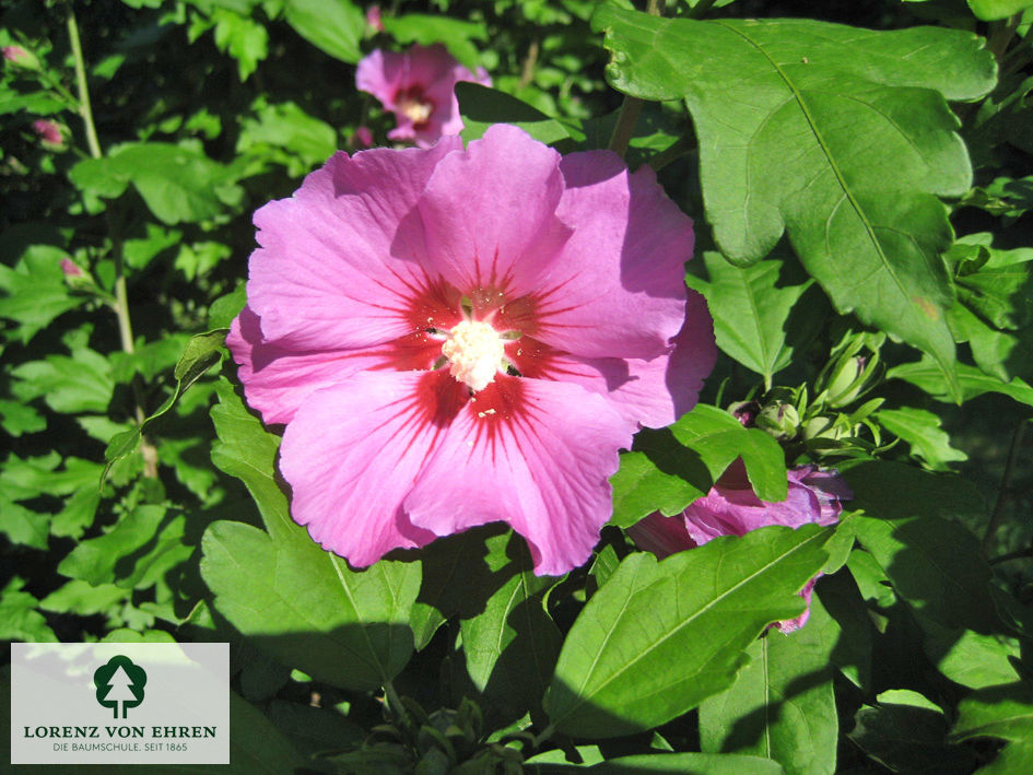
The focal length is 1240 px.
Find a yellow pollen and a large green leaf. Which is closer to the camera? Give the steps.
Yellow pollen: at (473, 353), depth: about 26.7 cm
Large green leaf: at (823, 147), depth: about 21.6 cm
Compare the depths: 21.6 < 26.7
Closer to the camera: large green leaf
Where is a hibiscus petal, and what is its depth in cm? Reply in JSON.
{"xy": [527, 468], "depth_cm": 24.8}
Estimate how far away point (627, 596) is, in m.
0.248
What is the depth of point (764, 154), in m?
0.218
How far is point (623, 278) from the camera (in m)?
0.242
